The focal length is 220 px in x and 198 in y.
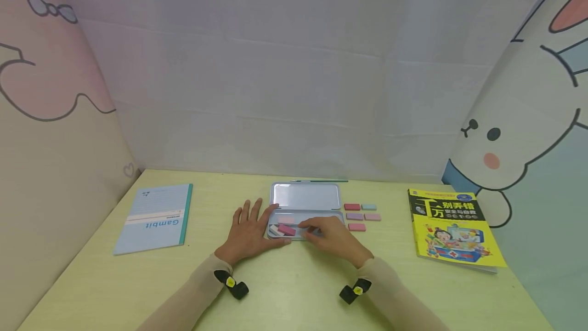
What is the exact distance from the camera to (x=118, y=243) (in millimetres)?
503

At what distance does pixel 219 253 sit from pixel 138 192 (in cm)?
34.6

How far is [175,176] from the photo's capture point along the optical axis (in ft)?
2.245

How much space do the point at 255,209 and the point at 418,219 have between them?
0.442m

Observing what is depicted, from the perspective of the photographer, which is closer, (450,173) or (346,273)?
(346,273)

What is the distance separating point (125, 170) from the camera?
61.9cm

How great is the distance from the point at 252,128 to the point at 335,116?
8.85 inches

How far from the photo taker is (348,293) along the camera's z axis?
42.4 cm

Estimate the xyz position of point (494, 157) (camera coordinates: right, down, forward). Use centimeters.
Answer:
(52.4, -2.3, 57.7)

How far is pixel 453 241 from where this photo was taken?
541 mm

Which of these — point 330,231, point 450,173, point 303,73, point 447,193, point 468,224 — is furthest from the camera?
point 450,173

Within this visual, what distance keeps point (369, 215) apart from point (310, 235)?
8.38 inches

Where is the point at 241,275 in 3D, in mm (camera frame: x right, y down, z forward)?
(-111, 253, 456)

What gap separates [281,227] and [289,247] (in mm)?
56

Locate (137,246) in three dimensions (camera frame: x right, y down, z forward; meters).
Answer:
(-0.359, 0.205, 0.500)

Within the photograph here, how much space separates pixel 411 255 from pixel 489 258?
0.541 ft

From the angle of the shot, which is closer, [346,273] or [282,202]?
[346,273]

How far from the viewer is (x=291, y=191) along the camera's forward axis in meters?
0.609

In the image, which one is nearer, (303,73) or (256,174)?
(303,73)

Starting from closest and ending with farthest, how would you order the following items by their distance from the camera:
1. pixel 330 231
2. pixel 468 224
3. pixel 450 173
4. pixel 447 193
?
pixel 330 231 → pixel 468 224 → pixel 447 193 → pixel 450 173

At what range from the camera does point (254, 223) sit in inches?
21.40

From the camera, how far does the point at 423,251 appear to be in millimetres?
530

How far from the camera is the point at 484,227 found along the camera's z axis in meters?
0.546
